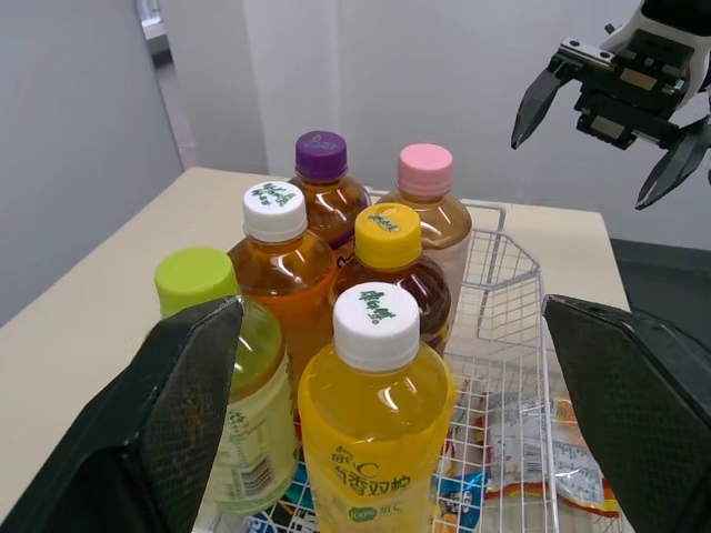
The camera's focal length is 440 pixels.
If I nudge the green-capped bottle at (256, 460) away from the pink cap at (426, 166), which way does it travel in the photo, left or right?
left
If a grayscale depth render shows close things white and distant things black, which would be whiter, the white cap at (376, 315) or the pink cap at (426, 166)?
the white cap
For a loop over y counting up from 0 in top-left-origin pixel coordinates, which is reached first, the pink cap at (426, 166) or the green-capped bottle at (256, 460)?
the pink cap
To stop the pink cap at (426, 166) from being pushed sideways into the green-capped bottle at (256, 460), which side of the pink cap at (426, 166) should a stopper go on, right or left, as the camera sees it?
left
